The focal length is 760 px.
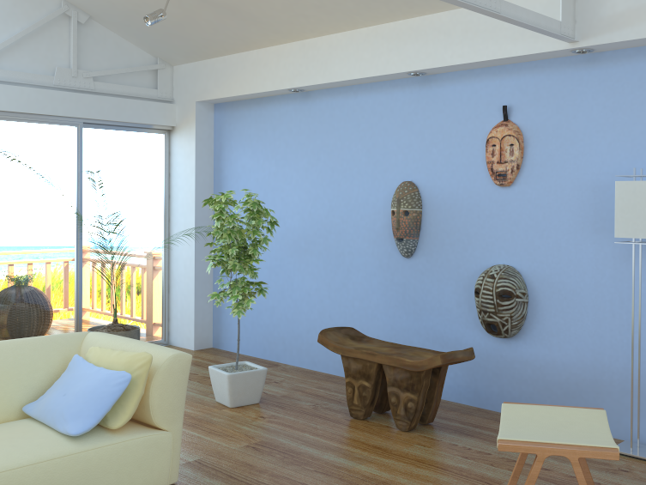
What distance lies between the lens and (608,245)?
427 cm

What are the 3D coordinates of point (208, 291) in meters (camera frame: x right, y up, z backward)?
(-1.03, -0.44, -6.91)

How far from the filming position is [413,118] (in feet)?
17.2

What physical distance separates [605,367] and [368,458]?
1.47 meters

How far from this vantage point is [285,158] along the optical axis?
6204 millimetres

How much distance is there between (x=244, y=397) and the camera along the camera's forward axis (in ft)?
16.4

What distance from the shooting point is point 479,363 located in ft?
16.2

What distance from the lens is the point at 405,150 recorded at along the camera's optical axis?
531 centimetres

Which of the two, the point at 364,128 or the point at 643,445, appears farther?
the point at 364,128

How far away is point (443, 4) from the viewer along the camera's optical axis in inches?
185

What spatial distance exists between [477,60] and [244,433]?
2.63 metres

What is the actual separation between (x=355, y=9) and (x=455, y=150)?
1170 millimetres

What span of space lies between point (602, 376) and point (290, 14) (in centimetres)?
319

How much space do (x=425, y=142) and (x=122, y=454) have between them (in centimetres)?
293

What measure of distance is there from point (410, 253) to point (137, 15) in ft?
9.67

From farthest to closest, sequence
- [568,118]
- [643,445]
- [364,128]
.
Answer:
[364,128]
[568,118]
[643,445]

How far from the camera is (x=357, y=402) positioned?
468cm

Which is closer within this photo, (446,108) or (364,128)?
(446,108)

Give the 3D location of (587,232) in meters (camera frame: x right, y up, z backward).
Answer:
(1.54, 0.06, -4.37)

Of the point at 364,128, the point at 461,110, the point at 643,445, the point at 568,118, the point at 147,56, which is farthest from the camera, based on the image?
the point at 147,56

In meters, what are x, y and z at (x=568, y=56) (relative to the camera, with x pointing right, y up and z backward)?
(1.45, 1.10, -4.40)

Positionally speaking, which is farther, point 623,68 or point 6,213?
point 6,213

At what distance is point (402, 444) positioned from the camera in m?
4.22
